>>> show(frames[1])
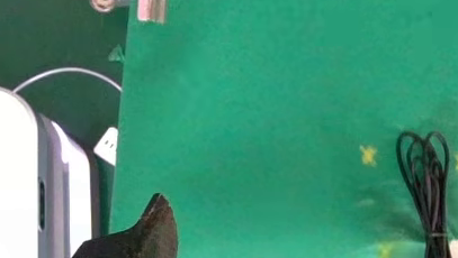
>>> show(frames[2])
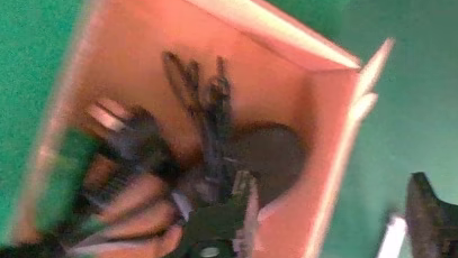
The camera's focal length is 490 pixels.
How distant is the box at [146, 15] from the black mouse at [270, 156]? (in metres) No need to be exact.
0.12 m

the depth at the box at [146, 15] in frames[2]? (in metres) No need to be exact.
0.30 m

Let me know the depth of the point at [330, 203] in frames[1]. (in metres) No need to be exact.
0.33 m

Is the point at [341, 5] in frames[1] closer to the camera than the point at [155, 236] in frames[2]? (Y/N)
N

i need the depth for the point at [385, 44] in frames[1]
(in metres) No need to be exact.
0.36 m

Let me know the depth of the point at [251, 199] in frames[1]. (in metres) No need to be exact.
0.33 m

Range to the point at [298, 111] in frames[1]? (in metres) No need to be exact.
0.35 m

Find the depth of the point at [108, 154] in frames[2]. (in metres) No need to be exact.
0.29 m

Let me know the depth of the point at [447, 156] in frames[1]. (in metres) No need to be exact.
0.33 m

